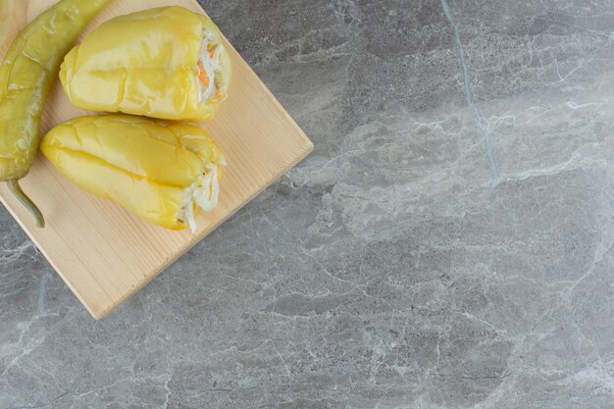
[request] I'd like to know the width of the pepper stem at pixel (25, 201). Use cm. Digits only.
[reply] 0.5
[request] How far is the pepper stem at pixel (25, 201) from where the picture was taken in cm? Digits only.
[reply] 50.2
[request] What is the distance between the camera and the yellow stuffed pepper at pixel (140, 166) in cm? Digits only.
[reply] 47.8
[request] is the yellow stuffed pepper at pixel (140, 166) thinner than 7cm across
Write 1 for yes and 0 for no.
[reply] 1
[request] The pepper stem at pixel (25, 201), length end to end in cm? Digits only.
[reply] 2.9
